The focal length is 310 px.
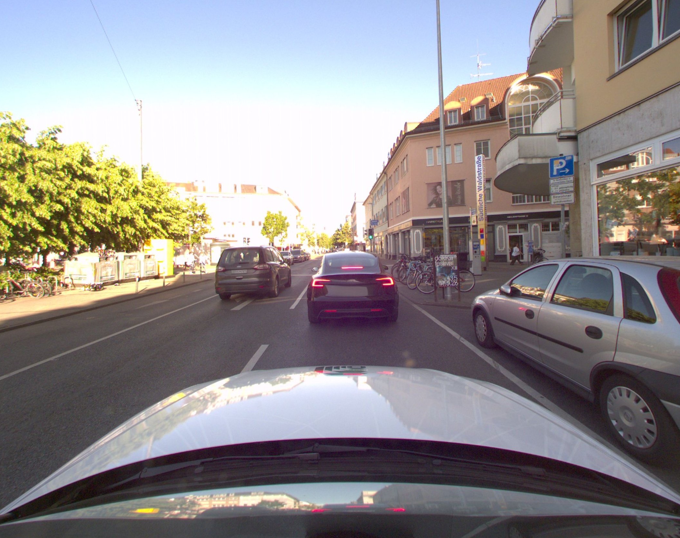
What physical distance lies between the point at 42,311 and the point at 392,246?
105ft

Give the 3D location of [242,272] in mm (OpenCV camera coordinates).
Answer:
(-2868, 89, 9186)

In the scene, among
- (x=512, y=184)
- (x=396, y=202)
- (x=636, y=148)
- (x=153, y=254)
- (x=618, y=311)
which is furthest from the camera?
(x=396, y=202)

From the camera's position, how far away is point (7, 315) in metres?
8.81

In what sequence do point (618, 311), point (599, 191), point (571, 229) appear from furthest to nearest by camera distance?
1. point (571, 229)
2. point (599, 191)
3. point (618, 311)

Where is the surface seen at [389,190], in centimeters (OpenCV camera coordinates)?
(604, -959, 3808)

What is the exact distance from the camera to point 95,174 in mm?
14739

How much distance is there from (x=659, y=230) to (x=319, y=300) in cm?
729

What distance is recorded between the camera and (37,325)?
7.74m

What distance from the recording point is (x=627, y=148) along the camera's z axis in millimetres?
7070

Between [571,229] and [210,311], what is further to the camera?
[571,229]

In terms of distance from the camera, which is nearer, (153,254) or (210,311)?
(210,311)

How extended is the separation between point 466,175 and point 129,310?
24.8 m

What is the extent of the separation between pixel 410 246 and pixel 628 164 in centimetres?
2194

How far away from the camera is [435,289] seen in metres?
10.1

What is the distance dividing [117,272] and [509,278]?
56.9 feet

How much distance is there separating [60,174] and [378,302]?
14.7 meters

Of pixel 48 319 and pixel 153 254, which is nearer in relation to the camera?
pixel 48 319

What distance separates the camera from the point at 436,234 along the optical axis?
88.0 ft

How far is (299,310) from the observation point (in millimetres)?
7956

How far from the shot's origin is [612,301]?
2.60 meters

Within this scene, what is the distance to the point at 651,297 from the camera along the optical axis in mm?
2302

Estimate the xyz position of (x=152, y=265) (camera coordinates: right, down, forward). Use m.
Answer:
(-10.91, -0.23, 18.14)
